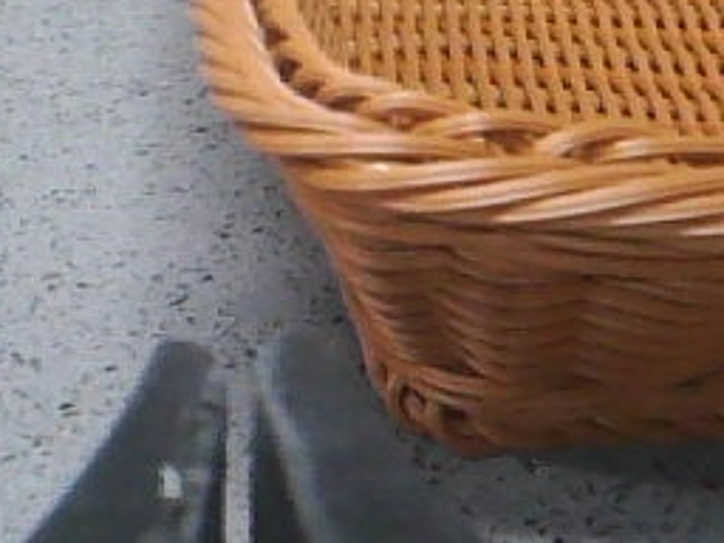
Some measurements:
The nearer to the camera, of the spot at (131, 292) and the spot at (318, 179), is the spot at (318, 179).
The spot at (278, 332) sits 241mm from the camera.
The spot at (558, 227) sits 164mm from the camera.
In this image, the depth of the spot at (620, 91) is roughly 312mm.
The Euclidean distance from the spot at (278, 332) to the spot at (318, 179) measures 80mm.
Looking at the spot at (363, 253) and the spot at (666, 7), the one further back is the spot at (666, 7).
Measured in 3D, the distance from the spot at (363, 253) to the spot at (666, 7) is 187mm.
